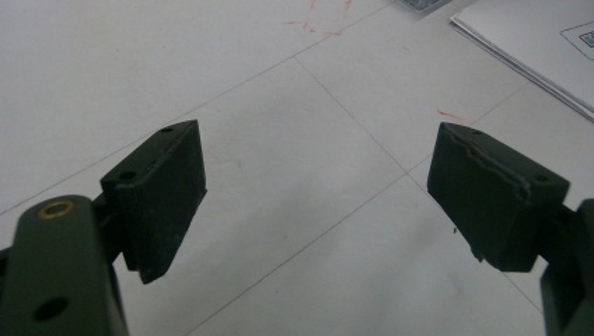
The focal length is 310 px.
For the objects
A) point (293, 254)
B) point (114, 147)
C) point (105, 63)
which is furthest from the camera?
point (105, 63)

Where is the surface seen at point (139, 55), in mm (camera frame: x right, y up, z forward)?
(-93, 67, 178)

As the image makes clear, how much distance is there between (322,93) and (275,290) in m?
0.101

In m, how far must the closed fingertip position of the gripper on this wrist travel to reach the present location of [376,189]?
0.046

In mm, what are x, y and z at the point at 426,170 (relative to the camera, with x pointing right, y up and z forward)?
(61, -1, 142)

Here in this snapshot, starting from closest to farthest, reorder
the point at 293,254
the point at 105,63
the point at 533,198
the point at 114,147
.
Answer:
the point at 533,198, the point at 293,254, the point at 114,147, the point at 105,63

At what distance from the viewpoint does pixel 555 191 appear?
2.56 inches

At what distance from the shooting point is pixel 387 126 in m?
0.153

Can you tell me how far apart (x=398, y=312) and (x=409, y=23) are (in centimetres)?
16.3

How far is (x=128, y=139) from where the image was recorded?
153mm

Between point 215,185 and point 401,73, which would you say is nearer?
point 215,185

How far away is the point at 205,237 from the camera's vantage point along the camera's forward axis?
0.429 feet

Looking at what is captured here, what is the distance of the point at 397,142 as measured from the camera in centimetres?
14.9

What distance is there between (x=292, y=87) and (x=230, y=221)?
0.079 m

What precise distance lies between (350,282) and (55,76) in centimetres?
19.5

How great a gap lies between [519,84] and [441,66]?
0.041 meters

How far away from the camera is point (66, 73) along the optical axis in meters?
0.173

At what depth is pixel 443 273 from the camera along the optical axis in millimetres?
122

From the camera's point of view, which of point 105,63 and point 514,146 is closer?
point 514,146

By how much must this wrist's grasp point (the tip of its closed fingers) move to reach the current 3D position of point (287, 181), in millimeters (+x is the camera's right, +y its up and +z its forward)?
(-9, -11, 34)

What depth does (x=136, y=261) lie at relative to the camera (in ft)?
0.244

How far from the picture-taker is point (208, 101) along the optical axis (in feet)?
0.533

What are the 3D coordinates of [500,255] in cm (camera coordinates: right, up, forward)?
(4.9, -2.1, 7.3)

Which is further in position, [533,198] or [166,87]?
[166,87]

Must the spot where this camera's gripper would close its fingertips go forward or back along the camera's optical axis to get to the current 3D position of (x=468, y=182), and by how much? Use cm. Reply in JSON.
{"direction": "back", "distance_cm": 2.5}

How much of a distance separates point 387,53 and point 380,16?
0.032 metres

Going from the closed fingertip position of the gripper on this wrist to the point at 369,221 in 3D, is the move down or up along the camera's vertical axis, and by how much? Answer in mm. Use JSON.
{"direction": "down", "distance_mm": 28}
